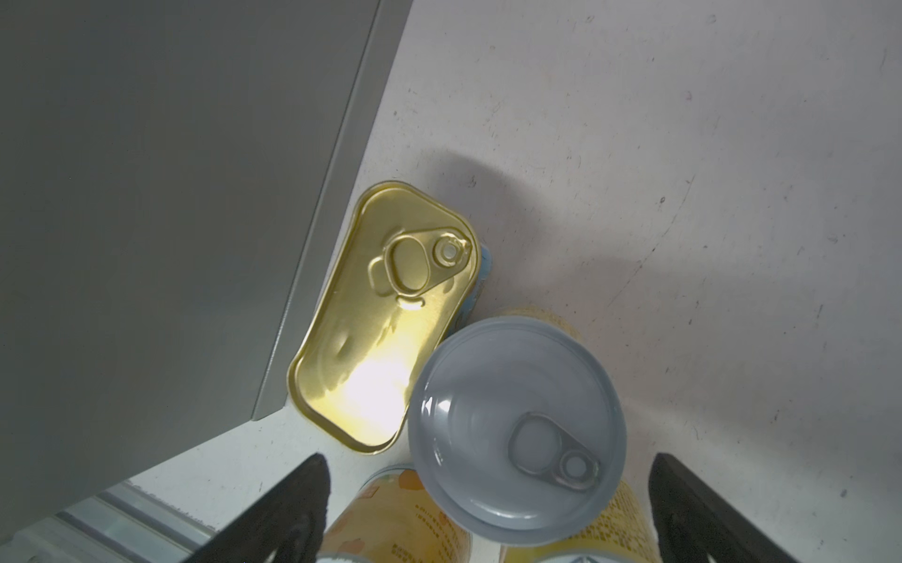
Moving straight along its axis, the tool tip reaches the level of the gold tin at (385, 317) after 5 centimetres.
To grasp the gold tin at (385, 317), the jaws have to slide left.
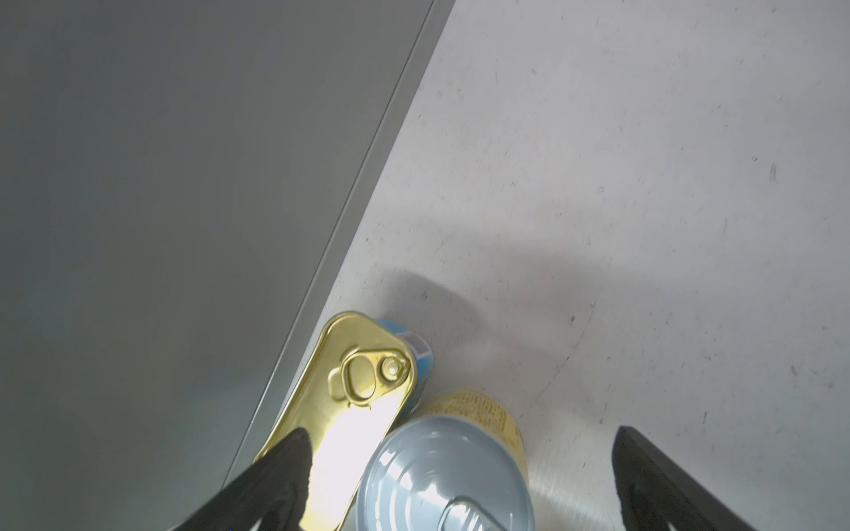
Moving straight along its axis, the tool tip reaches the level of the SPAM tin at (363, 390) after 4 centimetres.
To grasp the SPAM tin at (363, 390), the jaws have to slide left.
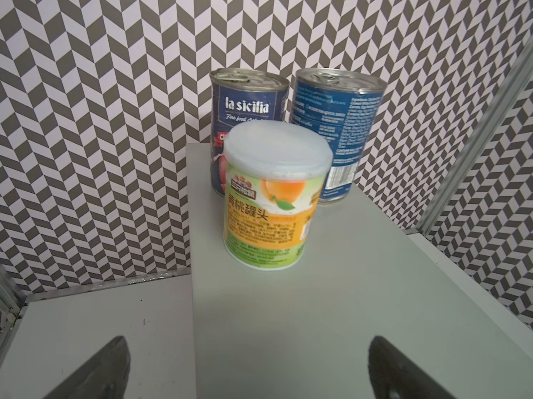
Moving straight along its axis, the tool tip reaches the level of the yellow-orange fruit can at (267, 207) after 8 centimetres.
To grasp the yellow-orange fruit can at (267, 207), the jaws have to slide right.
